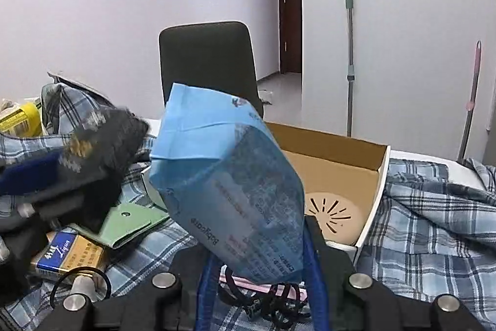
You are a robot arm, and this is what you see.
Before I do anything, I need to know how wide the light blue soft pack at <221, 174> is. (Unit: meters) Reply in plain English.

Somewhere near 0.037 metres.

Distance from the light blue soft pack at <221, 174> to the box at <349, 167>? (Unit: meters) Reply in plain English.

I'd say 0.336 metres.

